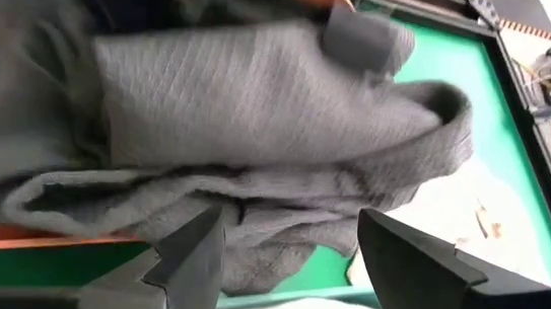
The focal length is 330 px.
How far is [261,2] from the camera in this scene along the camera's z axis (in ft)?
0.498

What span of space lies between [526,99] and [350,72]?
0.502 meters

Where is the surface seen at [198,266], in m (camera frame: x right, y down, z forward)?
(-0.018, 0.026, 0.073)

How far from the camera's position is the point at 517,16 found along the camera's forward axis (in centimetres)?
279.3

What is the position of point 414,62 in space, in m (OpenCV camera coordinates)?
(0.190, -0.126, 0.458)

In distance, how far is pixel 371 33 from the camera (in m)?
0.135

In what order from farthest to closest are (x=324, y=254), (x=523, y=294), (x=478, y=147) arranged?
(x=478, y=147) > (x=324, y=254) > (x=523, y=294)

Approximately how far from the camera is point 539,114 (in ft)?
1.589

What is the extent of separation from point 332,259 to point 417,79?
0.934 ft

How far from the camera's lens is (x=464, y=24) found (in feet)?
1.721

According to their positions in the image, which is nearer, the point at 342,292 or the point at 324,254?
the point at 342,292

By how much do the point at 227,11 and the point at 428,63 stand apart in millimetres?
403

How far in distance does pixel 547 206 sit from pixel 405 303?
502 millimetres

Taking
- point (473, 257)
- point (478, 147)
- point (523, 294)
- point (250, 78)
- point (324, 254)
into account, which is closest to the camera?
point (523, 294)

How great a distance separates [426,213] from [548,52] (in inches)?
131.77

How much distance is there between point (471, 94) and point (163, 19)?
1.541 feet

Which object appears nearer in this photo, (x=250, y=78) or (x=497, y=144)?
(x=250, y=78)

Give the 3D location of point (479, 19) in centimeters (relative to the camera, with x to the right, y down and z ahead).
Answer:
(32.9, -21.8, 54.1)

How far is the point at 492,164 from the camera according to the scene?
1.439 ft

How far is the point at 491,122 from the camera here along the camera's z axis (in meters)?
0.475

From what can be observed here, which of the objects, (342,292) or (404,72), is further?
(404,72)

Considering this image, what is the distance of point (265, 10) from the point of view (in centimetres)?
15.1

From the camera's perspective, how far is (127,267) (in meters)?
0.062
